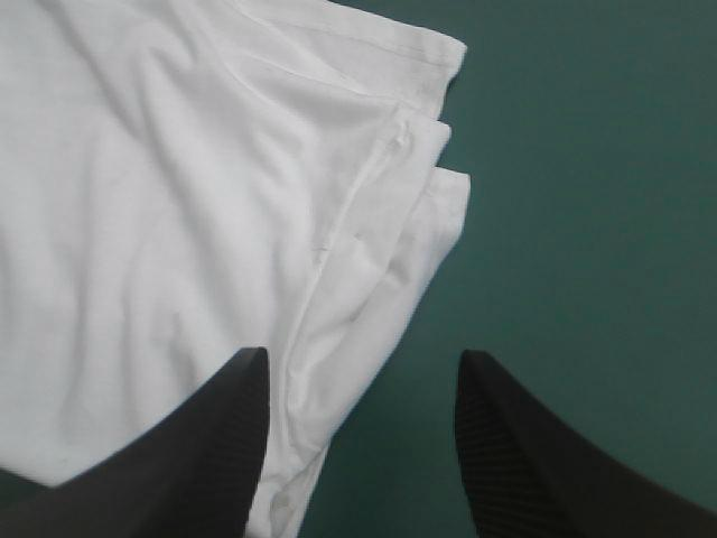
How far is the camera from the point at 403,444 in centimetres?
30.8

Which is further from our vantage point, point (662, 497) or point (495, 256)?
point (495, 256)

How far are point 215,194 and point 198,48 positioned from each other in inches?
4.05

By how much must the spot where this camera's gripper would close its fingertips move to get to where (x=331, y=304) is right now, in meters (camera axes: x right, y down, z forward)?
(-0.017, 0.004, 0.206)

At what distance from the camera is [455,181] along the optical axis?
34.9 centimetres

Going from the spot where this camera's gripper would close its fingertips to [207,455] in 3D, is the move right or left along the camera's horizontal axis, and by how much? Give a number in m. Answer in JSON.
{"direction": "left", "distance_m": 0.023}

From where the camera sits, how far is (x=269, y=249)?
33.5cm

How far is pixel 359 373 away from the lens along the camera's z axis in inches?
12.51

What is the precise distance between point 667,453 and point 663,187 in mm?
156

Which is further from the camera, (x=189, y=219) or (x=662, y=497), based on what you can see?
(x=189, y=219)

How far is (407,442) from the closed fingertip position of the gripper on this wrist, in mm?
203

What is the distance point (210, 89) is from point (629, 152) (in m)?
0.270

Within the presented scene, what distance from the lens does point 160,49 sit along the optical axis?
0.369 m

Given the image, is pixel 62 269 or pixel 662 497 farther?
pixel 62 269

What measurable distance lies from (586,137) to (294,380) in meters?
0.237

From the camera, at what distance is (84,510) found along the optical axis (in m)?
0.063

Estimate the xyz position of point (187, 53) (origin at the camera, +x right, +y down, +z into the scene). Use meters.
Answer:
(-0.112, -0.125, 0.367)

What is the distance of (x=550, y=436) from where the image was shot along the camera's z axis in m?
0.084

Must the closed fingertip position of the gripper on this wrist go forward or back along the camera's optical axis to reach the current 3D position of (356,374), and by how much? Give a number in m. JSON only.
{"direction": "forward", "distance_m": 0.195}

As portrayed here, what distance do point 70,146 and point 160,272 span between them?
0.343ft

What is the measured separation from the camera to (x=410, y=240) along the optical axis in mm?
339

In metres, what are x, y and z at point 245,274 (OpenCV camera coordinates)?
(-0.066, 0.018, 0.329)

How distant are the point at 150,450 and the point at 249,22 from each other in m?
0.351

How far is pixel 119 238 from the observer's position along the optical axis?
0.336 meters

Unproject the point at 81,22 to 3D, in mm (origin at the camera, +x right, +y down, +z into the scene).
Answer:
(-186, -149, 377)
